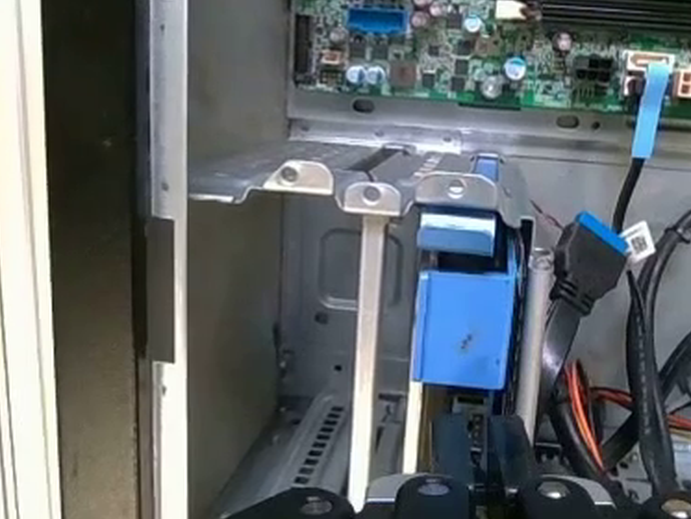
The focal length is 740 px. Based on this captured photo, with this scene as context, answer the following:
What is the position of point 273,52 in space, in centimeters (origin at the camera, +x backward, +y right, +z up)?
(-27.9, -2.7, 7.8)

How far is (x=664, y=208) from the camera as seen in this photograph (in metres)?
0.297

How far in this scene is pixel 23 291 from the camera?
14.61 inches

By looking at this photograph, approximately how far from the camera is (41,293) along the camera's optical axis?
1.212 feet

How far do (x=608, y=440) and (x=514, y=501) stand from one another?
210mm

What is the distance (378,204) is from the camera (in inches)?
6.31

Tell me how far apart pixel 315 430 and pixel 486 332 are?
15.9 cm

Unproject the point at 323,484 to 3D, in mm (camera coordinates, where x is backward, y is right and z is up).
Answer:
(-263, -7, -80)

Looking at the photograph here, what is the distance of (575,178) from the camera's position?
30.0 cm

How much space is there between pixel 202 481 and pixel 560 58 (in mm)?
200

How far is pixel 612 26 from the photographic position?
26.9 cm

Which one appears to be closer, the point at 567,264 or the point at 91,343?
the point at 91,343

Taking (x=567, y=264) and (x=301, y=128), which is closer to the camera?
(x=567, y=264)

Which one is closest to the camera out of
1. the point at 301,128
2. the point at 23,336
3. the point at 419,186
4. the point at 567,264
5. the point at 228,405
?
the point at 419,186

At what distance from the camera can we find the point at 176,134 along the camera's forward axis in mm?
156

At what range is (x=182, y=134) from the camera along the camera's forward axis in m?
0.156

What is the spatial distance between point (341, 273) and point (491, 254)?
17.6 centimetres

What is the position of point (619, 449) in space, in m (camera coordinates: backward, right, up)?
(-0.302, 0.116, -0.081)

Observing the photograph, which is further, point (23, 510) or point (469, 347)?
point (23, 510)

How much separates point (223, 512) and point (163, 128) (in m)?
0.144

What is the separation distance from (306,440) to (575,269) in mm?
129

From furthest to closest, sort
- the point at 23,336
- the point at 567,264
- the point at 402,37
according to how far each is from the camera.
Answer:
the point at 23,336, the point at 402,37, the point at 567,264

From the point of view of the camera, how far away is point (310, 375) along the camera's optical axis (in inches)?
13.48
